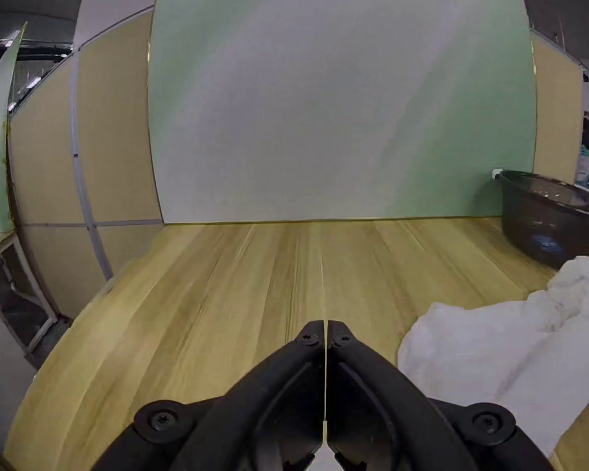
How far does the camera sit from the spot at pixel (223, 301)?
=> 0.353 m, roughly.
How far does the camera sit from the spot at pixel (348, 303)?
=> 0.330 m, roughly.
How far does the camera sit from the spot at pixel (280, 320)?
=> 0.312 m, roughly.
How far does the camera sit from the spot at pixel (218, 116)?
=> 0.505 m, roughly.
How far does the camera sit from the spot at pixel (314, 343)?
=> 0.090 m, roughly.
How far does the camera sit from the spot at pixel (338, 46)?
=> 0.412 m, roughly.
